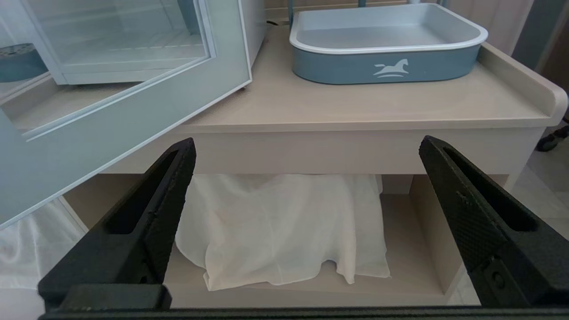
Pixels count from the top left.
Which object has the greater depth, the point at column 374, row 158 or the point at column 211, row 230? The point at column 211, row 230.
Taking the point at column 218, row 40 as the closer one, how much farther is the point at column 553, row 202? 37.7 inches.
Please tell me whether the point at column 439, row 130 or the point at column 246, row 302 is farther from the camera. The point at column 246, row 302.
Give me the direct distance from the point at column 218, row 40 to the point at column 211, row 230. 18.4 inches.
